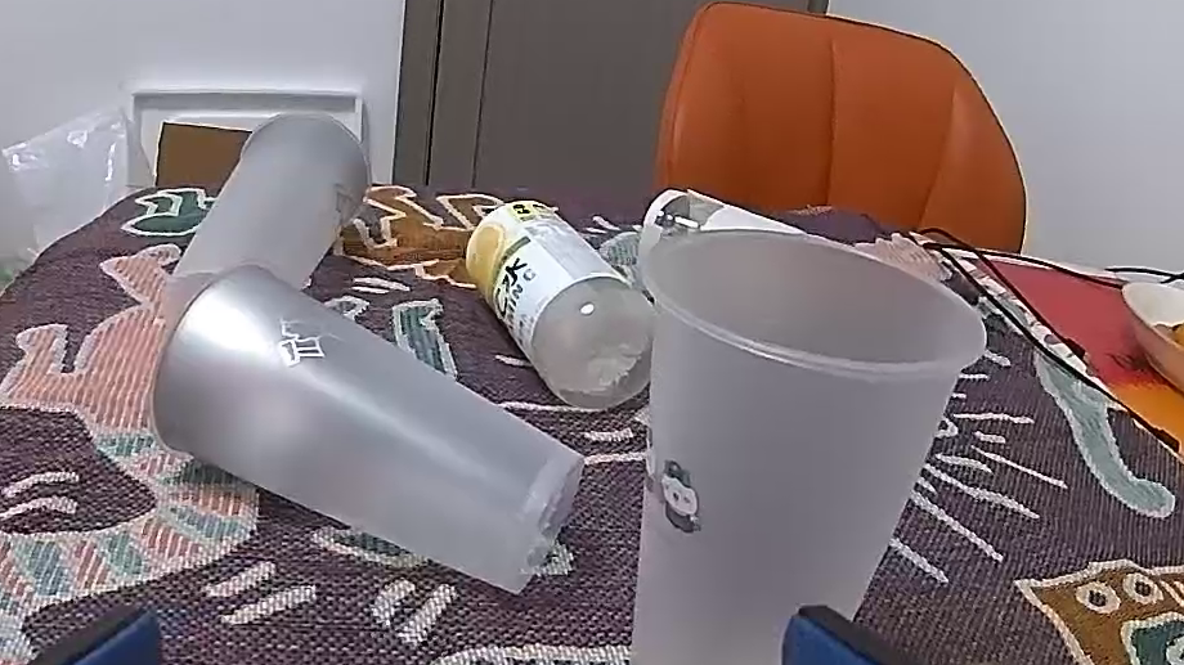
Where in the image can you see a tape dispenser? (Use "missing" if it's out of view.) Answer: missing
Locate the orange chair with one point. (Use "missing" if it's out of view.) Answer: [843, 131]
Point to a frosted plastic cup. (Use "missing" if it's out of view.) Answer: [770, 494]
